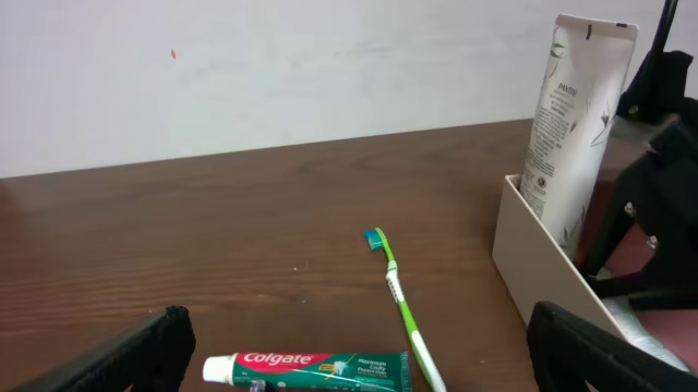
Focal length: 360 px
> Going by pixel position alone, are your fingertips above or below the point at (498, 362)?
In the 2D image, the fingertips are above the point at (498, 362).
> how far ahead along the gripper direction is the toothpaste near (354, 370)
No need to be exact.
About 10 cm.
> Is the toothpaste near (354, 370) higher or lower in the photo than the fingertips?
In the photo, the toothpaste near (354, 370) appears lower than the fingertips.
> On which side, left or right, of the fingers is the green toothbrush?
It's right for the green toothbrush.
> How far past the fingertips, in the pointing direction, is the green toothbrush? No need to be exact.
25 cm more.
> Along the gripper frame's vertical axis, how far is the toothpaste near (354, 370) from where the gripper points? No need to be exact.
You'd move 14 cm down.
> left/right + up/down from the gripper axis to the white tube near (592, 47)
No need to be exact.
Go 15 cm right and 6 cm up.
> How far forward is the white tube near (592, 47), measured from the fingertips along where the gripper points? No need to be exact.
16 cm in the pointing direction.
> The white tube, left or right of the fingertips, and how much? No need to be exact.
My estimate is 15 cm right.
